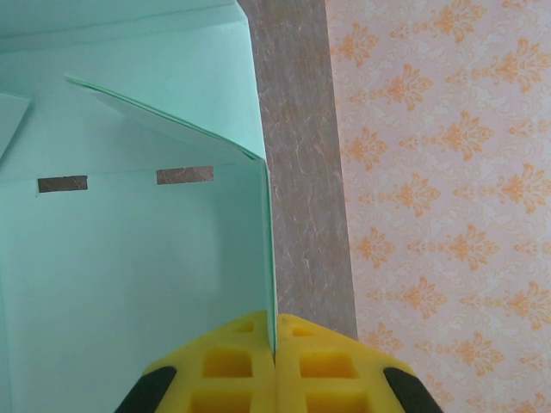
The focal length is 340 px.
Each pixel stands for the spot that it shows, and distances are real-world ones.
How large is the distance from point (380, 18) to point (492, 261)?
0.349 m

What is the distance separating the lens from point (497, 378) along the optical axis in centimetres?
43.5

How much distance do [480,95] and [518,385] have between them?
1.205 ft

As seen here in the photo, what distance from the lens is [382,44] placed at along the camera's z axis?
0.448 metres

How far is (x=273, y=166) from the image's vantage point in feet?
1.014

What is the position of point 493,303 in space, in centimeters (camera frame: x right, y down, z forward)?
(27.5, 12.7, 42.6)

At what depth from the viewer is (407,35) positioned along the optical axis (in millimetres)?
433

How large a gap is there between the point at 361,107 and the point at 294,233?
0.232 m

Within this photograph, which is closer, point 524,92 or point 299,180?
point 299,180

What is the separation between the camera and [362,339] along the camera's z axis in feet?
1.677

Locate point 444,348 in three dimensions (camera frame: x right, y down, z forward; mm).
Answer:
(228, 199, 460)

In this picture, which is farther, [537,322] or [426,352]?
[426,352]

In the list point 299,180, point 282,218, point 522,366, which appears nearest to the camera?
point 282,218

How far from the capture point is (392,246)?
0.475 meters

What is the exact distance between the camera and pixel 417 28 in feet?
1.400

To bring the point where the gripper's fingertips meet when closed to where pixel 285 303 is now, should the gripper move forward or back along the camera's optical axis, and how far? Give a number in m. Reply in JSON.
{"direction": "forward", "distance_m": 0.221}

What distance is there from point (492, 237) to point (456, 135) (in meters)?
0.136

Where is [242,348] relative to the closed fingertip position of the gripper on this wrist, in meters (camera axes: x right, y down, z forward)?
(-0.008, -0.004, -0.022)

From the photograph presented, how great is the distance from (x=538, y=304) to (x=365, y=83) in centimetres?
35.4

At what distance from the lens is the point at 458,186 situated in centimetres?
42.8

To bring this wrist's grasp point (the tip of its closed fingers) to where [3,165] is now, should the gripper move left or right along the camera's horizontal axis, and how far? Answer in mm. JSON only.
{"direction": "left", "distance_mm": 104}

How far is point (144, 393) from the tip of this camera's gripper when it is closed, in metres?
0.043

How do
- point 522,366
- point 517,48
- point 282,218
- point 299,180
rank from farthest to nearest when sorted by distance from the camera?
1. point 522,366
2. point 517,48
3. point 299,180
4. point 282,218

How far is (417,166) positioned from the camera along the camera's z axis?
17.63 inches

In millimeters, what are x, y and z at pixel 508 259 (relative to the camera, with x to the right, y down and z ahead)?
(284, 69, 413)

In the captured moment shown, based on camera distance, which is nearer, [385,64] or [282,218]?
[282,218]

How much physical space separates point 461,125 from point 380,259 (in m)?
0.207
